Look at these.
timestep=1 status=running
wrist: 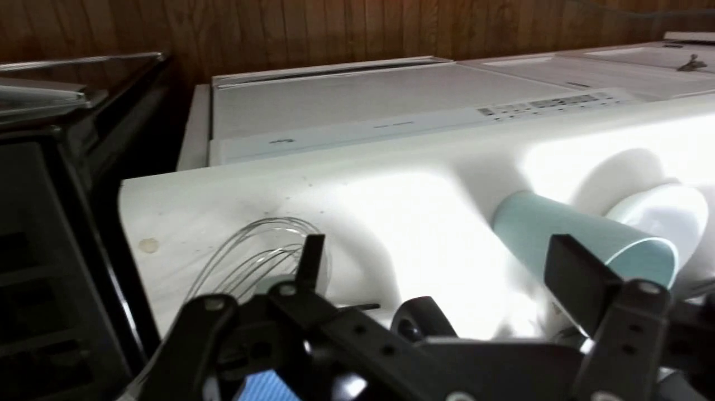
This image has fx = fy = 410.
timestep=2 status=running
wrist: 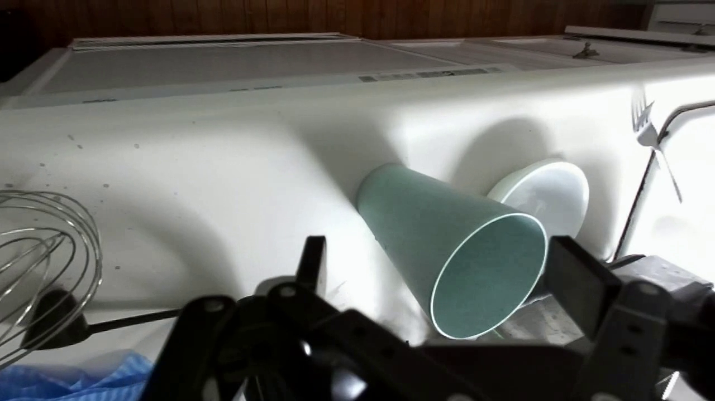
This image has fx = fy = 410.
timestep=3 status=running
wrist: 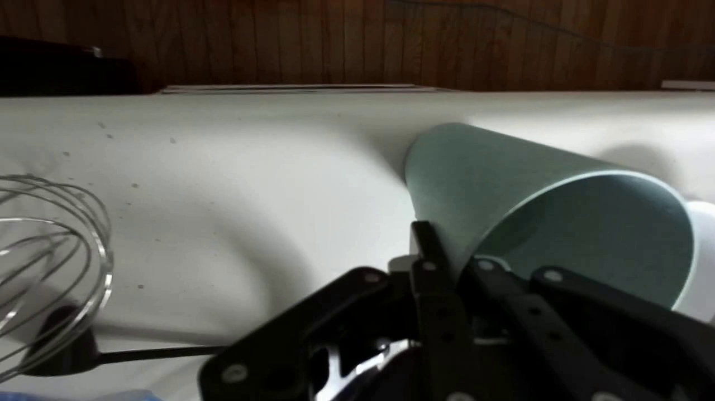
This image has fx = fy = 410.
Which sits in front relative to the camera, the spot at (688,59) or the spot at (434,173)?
the spot at (434,173)
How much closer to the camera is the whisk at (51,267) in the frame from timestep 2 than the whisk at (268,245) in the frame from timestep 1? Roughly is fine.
3 inches
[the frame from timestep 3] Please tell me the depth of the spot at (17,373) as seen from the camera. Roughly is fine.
about 7 inches
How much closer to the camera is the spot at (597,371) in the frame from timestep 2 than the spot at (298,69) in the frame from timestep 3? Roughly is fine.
41 inches
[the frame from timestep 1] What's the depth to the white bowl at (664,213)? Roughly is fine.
about 18 inches
